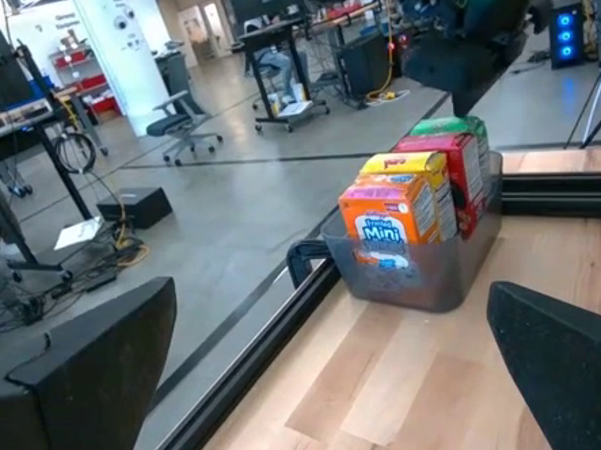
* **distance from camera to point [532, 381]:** 9.2 centimetres
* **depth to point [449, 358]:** 36.5 centimetres
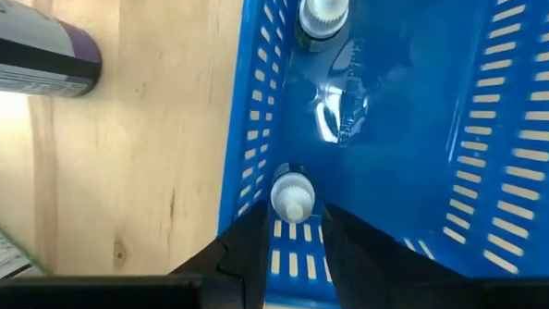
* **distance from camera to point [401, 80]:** 14.4 centimetres
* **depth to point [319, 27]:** 10.6 centimetres
